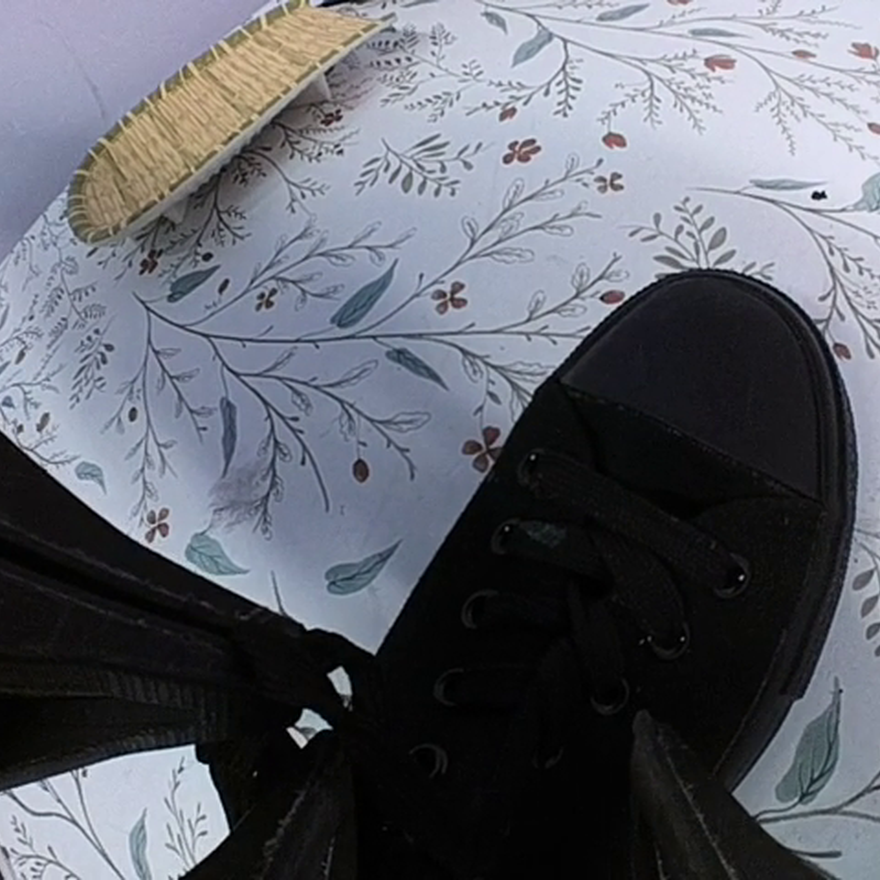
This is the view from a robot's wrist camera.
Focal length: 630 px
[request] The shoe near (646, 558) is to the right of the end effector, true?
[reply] Yep
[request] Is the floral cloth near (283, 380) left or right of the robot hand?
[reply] Going by the photo, left.
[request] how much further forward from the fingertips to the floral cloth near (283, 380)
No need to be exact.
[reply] Roughly 6 in ahead of the tips.
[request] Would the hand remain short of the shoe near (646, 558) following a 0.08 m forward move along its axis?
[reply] Nope
